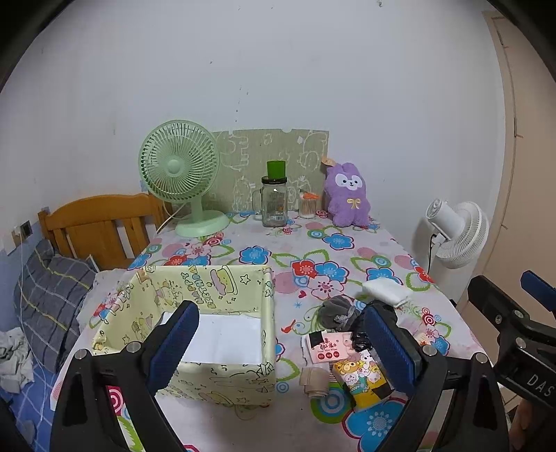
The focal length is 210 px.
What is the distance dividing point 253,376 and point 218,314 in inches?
6.82

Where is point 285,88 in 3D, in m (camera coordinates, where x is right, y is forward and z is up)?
(0.018, 0.557, 0.495)

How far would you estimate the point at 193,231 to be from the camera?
1.908ft

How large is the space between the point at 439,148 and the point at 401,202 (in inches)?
12.13

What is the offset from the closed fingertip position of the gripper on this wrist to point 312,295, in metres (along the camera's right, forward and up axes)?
(0.057, 0.240, -0.058)

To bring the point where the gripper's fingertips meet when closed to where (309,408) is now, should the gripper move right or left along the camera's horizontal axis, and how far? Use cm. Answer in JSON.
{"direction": "right", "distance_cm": 3.4}

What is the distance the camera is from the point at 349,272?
0.427 metres

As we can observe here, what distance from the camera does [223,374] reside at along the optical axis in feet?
0.482

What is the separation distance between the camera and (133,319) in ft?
0.735

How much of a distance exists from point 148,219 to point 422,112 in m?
1.162

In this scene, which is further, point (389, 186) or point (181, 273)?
point (389, 186)

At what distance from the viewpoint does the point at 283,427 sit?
17.0cm

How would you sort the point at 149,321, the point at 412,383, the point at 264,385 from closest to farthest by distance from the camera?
the point at 412,383 → the point at 264,385 → the point at 149,321

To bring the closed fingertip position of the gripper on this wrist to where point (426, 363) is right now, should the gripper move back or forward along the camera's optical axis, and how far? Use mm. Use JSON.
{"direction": "back", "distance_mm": 74}

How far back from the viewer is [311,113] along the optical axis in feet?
1.971

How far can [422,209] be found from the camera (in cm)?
77.6

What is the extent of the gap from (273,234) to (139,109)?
667mm

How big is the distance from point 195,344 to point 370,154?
75.7cm

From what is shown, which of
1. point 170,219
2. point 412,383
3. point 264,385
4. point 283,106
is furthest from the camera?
point 170,219

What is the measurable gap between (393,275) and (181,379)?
424 millimetres

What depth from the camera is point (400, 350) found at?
0.220 feet

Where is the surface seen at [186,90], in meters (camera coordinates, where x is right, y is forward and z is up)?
(-0.313, 0.528, 0.506)

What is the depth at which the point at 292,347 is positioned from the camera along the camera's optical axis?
274 millimetres

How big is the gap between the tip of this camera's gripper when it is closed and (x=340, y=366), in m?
0.161

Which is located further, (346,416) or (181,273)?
(181,273)

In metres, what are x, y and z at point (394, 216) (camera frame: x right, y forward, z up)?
(0.469, 0.787, 0.109)

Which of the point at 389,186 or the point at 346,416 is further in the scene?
the point at 389,186
